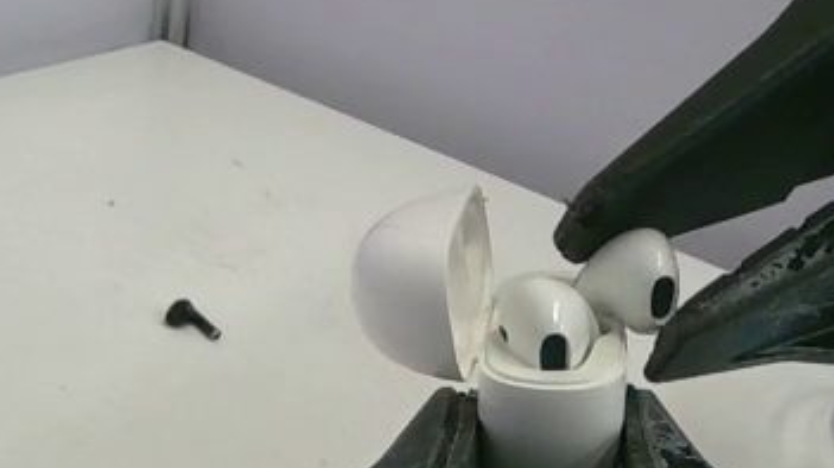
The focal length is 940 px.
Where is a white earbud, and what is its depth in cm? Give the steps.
Location: (628, 281)
Endpoints: (604, 247), (671, 314)
Span in the image = sqrt((671 - 604)**2 + (314 - 247)**2) = 95 px
True span ~ 1.4 cm
Distance = focal length * true span / span in the image = 940 * 1.4 / 95 = 13.9 cm
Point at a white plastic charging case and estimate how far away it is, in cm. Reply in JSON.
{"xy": [421, 274], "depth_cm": 12.6}
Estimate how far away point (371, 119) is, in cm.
89.5
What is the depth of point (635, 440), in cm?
11.8
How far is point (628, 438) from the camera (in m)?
0.123
